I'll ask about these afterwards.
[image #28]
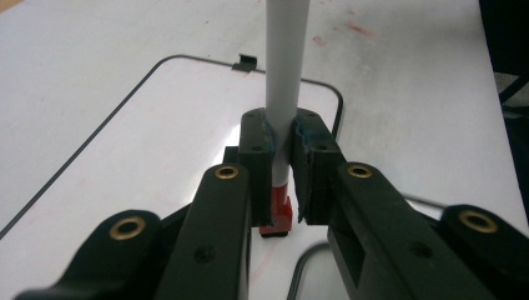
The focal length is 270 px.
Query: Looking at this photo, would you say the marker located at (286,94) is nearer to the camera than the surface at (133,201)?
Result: yes
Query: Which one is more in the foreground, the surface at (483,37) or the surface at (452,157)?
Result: the surface at (452,157)
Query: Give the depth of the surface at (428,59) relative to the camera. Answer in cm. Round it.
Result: 24 centimetres
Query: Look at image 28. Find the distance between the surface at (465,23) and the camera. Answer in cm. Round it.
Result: 28 centimetres
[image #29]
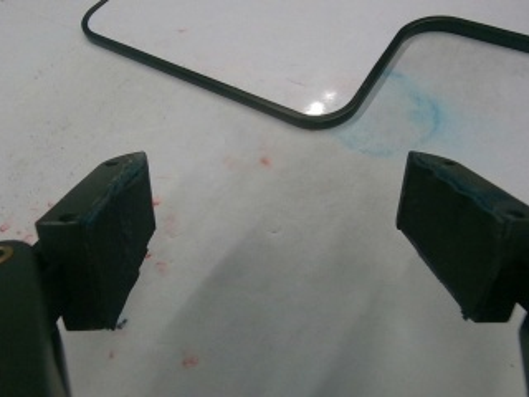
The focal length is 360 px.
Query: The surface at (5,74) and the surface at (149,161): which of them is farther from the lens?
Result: the surface at (5,74)
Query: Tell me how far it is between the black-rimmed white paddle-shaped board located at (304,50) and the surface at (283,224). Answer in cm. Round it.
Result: 9 centimetres
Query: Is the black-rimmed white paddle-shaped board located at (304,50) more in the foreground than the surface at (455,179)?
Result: no
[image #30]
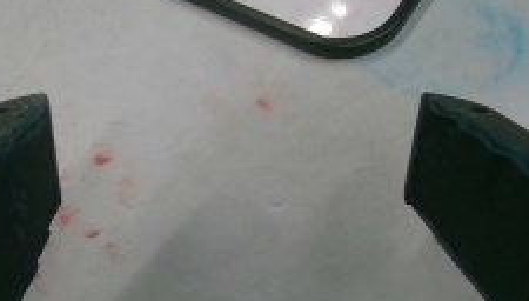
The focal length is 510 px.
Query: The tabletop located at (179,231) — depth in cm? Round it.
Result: 12 centimetres
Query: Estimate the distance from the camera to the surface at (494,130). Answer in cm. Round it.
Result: 9 centimetres
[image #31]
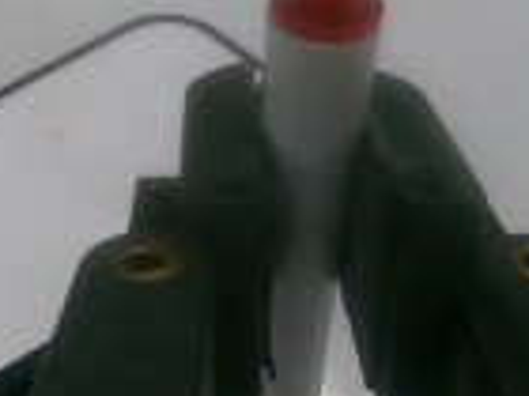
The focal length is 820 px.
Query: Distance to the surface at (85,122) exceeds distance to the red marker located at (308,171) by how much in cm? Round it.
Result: 13 centimetres
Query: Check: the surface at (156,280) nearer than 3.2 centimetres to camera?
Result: no
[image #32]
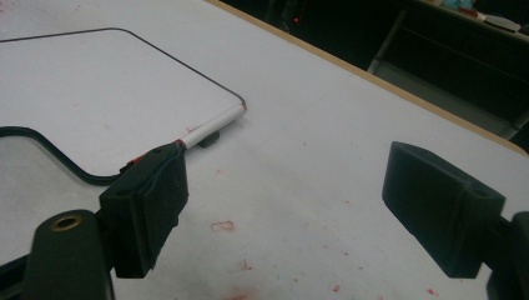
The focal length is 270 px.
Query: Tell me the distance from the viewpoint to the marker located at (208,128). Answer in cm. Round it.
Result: 21 centimetres
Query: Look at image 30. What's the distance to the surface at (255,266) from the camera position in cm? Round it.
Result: 12 centimetres
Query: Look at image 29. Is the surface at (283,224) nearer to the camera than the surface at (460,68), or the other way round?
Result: the surface at (283,224)
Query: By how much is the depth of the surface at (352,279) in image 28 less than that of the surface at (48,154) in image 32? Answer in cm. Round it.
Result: 11 centimetres
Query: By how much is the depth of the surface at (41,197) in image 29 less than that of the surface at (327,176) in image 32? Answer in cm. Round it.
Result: 9 centimetres
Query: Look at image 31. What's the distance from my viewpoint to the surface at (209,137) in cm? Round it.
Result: 9 centimetres
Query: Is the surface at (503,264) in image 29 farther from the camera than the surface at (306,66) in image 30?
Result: no
